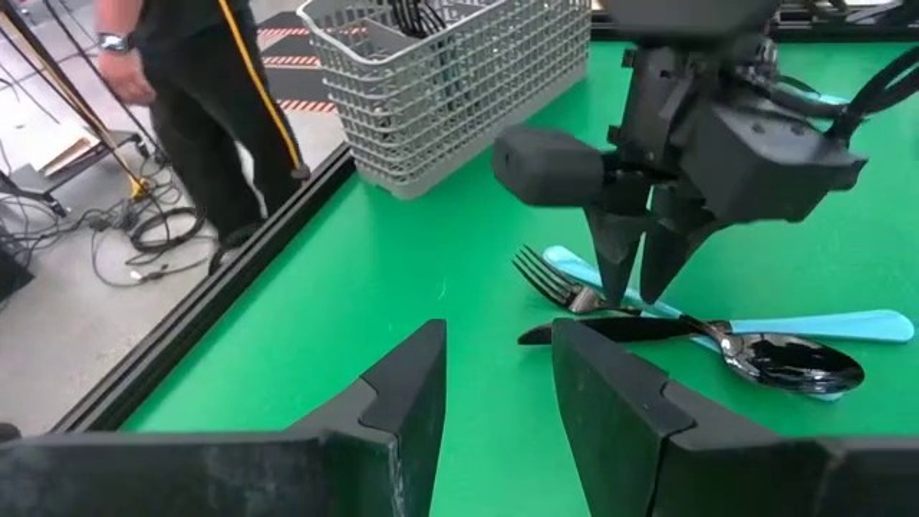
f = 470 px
In gripper coordinates, the offset from the fingertips to the spoon seen at <783, 361> is 164 mm to the right, 81 mm down and 122 mm forward.
